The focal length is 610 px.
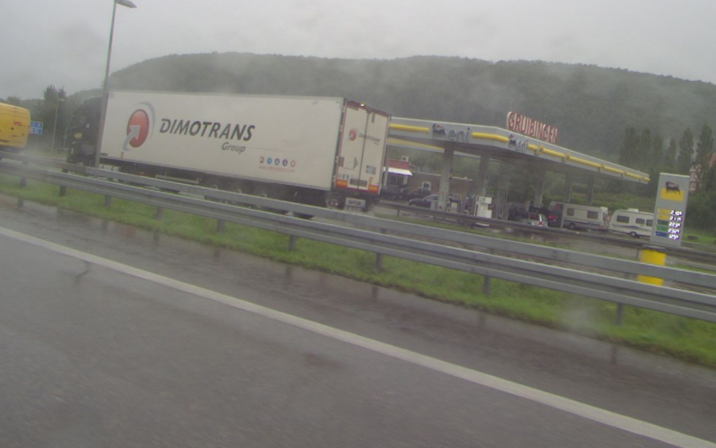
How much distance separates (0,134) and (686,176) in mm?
42346

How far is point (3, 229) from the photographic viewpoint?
34.2ft

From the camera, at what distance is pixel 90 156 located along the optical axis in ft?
93.5

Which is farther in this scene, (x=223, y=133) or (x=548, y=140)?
(x=548, y=140)

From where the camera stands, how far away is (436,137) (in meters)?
35.7

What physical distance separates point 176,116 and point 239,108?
3651 millimetres

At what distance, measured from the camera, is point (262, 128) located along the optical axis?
71.3ft

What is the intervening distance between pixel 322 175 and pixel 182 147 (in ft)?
24.2

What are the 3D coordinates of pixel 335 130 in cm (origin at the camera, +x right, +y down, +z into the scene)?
(-70, -291, 1964)

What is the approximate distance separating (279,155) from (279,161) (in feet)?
0.68

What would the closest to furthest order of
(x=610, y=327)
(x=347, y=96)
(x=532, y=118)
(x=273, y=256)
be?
(x=610, y=327), (x=273, y=256), (x=347, y=96), (x=532, y=118)

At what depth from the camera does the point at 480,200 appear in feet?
123

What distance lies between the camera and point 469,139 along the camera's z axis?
112ft

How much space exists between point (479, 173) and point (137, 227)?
33393mm

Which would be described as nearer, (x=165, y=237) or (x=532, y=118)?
(x=165, y=237)

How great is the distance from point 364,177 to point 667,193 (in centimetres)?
2988

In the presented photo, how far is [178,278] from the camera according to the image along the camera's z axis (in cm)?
777

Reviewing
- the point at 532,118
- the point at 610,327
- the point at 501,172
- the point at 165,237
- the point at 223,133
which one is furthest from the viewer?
the point at 501,172

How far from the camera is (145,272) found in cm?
805

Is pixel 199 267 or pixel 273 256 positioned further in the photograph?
pixel 273 256

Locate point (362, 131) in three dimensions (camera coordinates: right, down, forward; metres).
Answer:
(0.17, -2.99, 20.16)

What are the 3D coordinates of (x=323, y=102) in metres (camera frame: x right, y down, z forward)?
(-1.10, -3.84, 19.93)

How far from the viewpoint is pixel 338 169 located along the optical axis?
19.4 m
